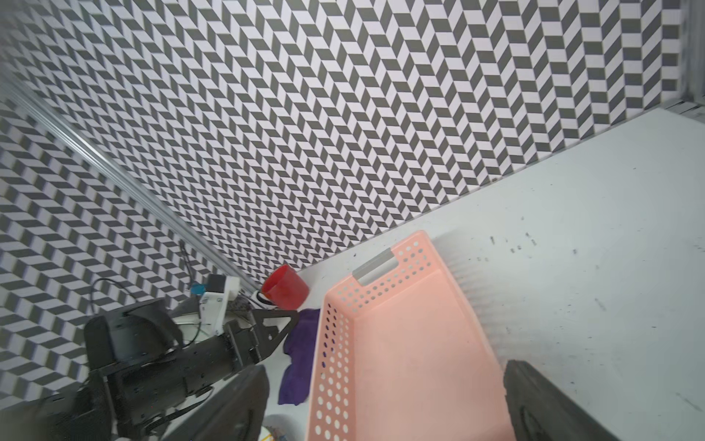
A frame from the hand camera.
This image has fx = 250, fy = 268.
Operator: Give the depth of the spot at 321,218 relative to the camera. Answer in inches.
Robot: Approx. 26 in
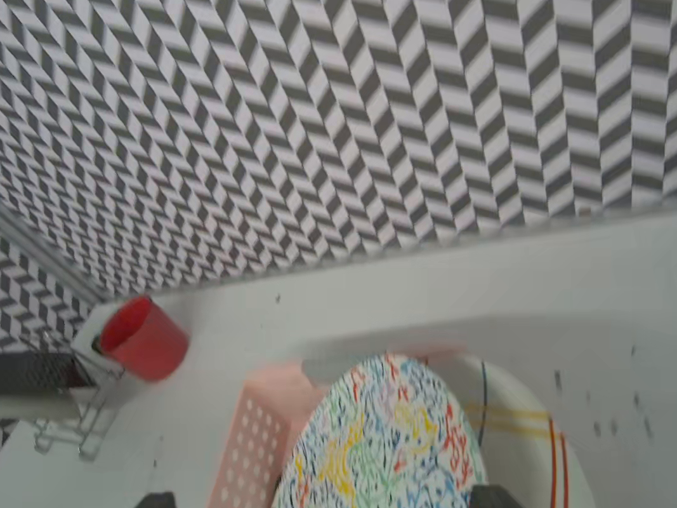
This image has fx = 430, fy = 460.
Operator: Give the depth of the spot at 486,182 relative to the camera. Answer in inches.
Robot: Approx. 18 in
